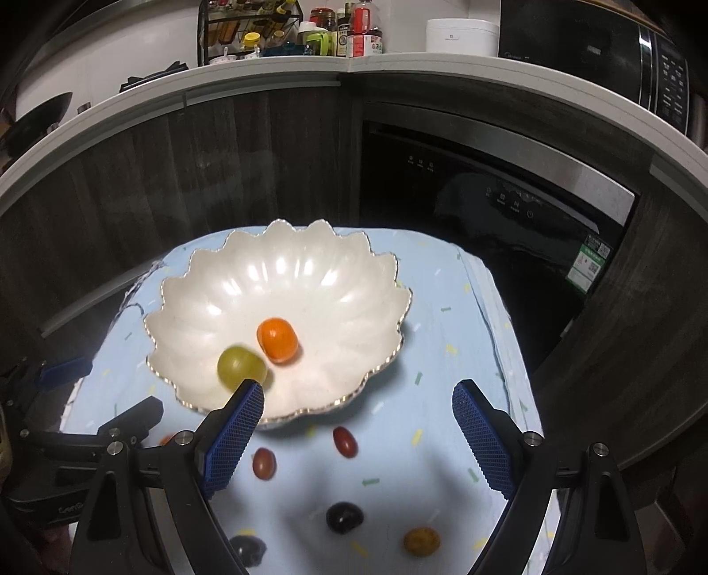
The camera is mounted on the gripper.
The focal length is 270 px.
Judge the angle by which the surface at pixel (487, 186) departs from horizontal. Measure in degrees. about 90 deg
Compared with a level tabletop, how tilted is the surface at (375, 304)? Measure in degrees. about 51 deg
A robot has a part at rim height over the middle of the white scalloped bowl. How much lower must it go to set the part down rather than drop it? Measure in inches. about 2.4 in
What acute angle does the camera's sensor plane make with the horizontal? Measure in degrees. about 49 deg
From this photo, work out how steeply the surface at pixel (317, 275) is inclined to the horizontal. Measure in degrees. about 38 deg
